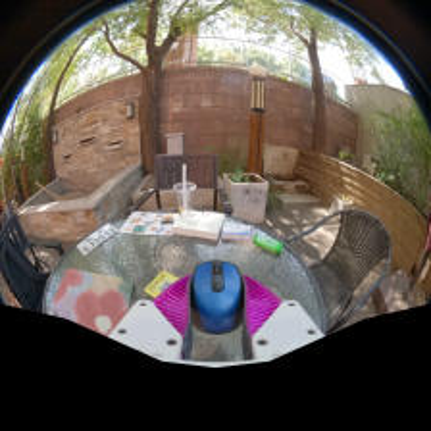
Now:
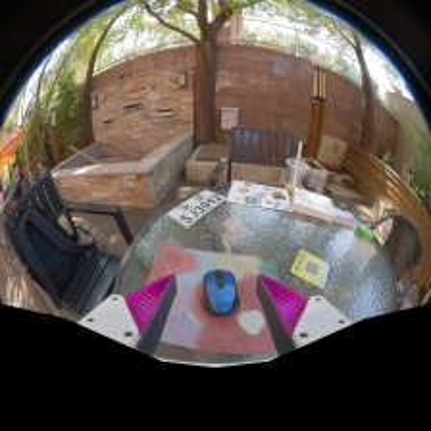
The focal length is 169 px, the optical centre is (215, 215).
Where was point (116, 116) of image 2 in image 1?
[73, 151]
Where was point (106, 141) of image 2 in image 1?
[66, 176]
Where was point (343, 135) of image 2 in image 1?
[293, 142]
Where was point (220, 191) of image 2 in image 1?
[117, 224]
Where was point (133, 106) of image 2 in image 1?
[87, 141]
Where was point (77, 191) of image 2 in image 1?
[42, 227]
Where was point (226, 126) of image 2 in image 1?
[171, 152]
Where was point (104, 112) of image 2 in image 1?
[63, 147]
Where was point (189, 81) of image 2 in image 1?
[135, 112]
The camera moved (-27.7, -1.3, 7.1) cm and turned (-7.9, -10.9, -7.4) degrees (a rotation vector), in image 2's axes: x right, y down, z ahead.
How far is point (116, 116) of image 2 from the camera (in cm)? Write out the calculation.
In image 1: (73, 151)
Lens distortion: too large to triangulate
Depth by eye ≈ 261.8 cm
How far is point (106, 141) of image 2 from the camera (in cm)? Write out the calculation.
In image 1: (66, 176)
Lens distortion: too large to triangulate
Depth by eye ≈ 296.2 cm
